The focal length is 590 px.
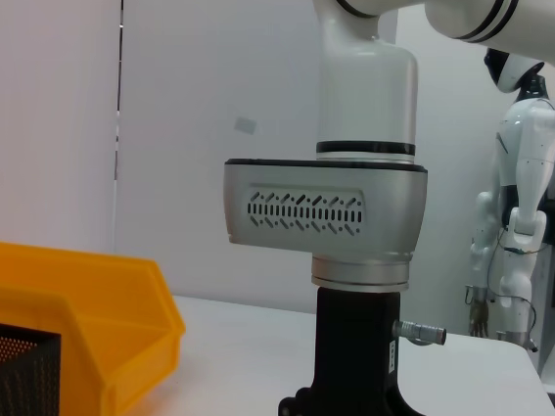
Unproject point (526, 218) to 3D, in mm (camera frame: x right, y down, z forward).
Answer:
(746, 32, 1810)

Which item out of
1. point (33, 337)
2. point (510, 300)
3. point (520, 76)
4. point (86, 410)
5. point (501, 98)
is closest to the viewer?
point (33, 337)

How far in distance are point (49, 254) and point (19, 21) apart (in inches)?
11.12

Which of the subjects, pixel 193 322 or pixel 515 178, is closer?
pixel 193 322

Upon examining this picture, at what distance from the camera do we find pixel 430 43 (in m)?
2.455

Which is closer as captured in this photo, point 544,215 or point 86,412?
point 86,412

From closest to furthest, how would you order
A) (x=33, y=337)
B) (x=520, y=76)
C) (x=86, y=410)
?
1. (x=33, y=337)
2. (x=86, y=410)
3. (x=520, y=76)

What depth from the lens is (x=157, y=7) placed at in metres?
0.869

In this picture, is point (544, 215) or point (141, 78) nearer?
point (141, 78)

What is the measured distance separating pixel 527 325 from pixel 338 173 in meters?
1.671

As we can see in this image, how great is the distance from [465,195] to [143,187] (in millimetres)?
1862

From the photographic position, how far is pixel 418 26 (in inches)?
96.91

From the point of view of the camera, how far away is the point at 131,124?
2.946 ft

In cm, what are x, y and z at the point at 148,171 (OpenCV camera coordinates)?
(-19.5, -5.5, 90.1)

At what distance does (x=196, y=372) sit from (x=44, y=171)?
1.071ft

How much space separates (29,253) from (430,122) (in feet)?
6.993

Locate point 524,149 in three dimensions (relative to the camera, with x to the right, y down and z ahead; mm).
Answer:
(756, -181, 1845)

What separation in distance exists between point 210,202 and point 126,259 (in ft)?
1.103

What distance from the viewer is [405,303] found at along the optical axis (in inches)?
101.97

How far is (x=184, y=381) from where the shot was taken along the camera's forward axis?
23.23 inches

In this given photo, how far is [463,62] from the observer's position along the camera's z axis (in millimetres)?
2430

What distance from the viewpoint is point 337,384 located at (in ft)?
1.152

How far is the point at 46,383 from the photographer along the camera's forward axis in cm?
36.6
